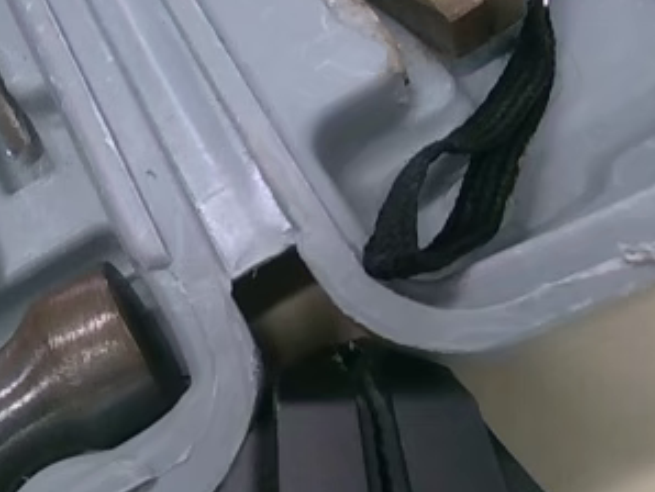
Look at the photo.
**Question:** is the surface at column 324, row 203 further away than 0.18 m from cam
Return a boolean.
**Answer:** False

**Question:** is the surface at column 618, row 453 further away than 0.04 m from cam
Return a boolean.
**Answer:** True

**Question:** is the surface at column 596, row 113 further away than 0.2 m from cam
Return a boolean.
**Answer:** False

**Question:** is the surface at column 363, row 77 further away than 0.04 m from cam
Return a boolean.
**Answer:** True

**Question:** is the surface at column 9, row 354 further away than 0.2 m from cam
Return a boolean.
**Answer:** False

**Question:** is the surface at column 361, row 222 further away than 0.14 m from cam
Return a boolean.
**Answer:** False

